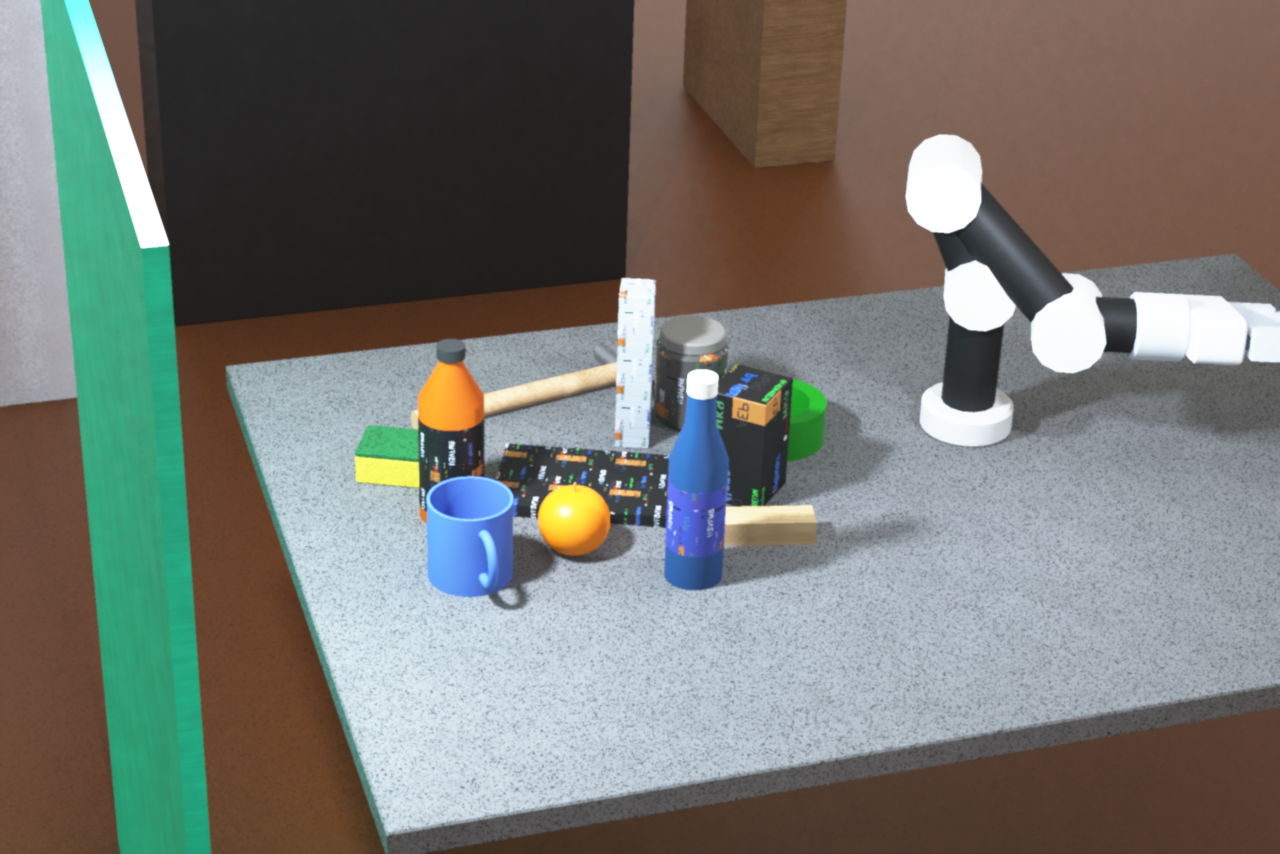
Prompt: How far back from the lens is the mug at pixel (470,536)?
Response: 241 cm

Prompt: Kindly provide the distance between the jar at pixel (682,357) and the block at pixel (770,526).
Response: 27 cm

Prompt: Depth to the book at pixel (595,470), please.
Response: 265 cm

